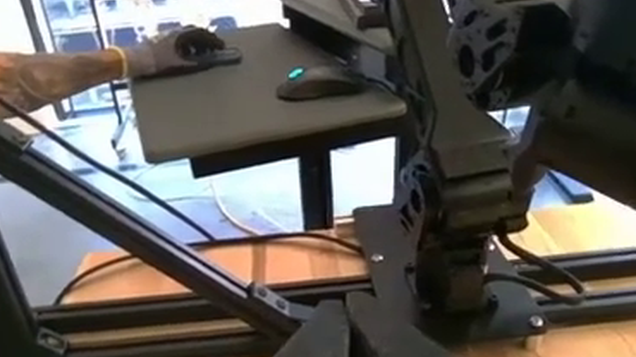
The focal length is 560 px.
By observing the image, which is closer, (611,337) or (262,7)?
(611,337)

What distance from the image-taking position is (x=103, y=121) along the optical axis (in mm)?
3294

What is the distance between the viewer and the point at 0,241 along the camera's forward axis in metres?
0.391

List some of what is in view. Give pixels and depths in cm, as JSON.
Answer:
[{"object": "mouse", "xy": [325, 81], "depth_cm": 80.9}]

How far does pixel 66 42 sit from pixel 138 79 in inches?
103.27

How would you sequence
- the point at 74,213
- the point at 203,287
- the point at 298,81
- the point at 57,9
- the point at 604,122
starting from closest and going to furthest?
the point at 604,122, the point at 74,213, the point at 203,287, the point at 298,81, the point at 57,9

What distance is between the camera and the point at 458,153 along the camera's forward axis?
0.385m

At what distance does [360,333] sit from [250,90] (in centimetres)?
78.7

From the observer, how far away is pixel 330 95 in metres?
0.810

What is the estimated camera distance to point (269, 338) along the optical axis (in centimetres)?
44.3

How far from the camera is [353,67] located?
87.2cm

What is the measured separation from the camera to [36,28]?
122.99 inches

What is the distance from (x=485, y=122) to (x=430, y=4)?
9.4cm

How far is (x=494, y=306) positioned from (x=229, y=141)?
0.387 m

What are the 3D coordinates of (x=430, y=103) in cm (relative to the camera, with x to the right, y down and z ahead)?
(7.9, -5.2, 40.5)

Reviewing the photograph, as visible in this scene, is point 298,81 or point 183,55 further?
point 183,55

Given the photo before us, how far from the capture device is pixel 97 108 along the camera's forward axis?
133.70 inches

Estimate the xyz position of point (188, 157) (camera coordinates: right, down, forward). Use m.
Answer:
(-0.161, -0.026, 0.687)
